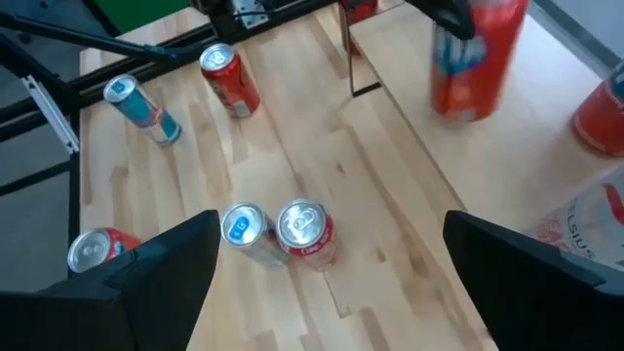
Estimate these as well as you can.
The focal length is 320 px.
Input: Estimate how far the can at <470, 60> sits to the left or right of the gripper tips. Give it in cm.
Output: right: 11.2
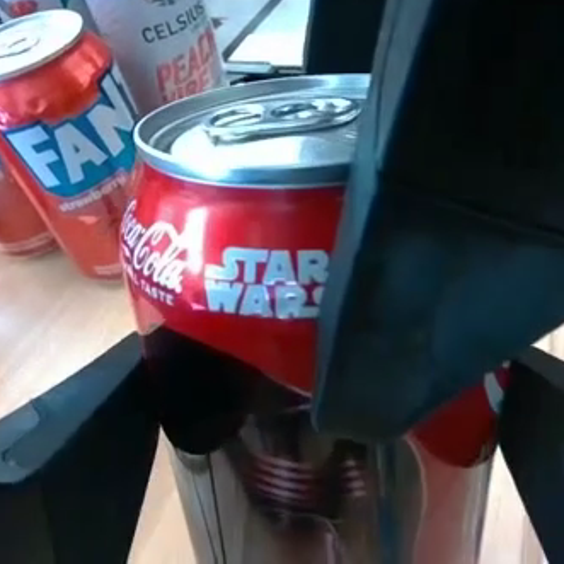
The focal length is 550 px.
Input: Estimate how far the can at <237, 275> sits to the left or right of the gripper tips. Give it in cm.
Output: left: 1.5
